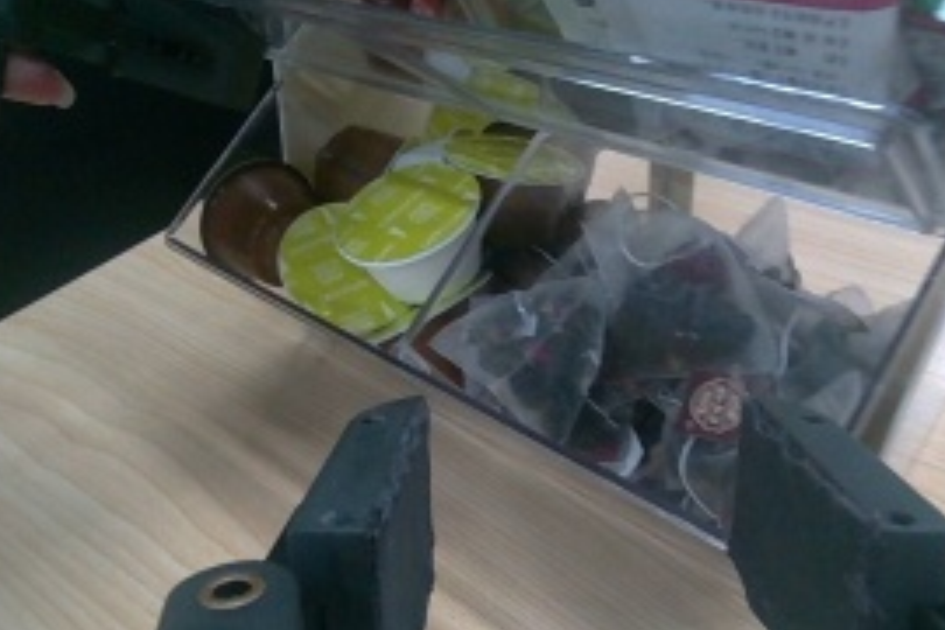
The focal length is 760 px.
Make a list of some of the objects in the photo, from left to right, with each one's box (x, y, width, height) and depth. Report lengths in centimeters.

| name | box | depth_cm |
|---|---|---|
| brown coffee capsule | [200, 161, 115, 126] | 29.7 |
| brown coffee capsule | [315, 126, 87, 77] | 31.3 |
| clear plastic wrapped packet | [434, 276, 172, 165] | 23.3 |

